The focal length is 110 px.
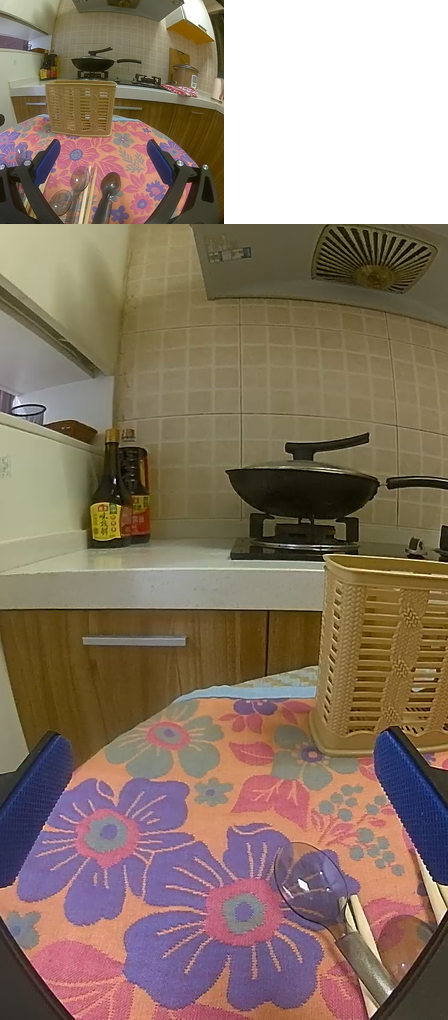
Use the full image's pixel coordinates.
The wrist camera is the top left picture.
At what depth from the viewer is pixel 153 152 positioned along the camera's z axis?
9.3 centimetres

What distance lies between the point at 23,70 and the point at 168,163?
0.86 meters

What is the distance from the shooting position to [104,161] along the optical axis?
8.26 inches

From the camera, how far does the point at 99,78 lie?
0.70 m

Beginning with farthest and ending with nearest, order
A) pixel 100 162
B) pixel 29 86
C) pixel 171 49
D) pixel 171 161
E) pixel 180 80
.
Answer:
1. pixel 171 49
2. pixel 180 80
3. pixel 29 86
4. pixel 100 162
5. pixel 171 161

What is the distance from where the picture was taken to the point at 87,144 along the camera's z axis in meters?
0.25

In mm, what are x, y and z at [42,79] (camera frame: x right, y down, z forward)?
(-584, -272, 719)

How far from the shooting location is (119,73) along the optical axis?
38.96 inches

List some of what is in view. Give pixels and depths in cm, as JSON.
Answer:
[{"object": "slatted basket", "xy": [80, 110], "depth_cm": 25.5}]

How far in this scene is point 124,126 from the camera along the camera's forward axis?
0.36m

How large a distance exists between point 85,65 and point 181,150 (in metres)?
0.67

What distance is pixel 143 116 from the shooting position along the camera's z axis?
20.59 inches

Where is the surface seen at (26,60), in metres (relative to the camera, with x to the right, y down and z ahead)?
(-0.615, -0.382, 0.507)

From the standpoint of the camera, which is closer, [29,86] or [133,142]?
[133,142]

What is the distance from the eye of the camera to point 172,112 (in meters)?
0.53

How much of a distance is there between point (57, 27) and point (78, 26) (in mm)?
249

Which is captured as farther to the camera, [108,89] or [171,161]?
[108,89]

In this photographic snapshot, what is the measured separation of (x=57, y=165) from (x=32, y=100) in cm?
45.5
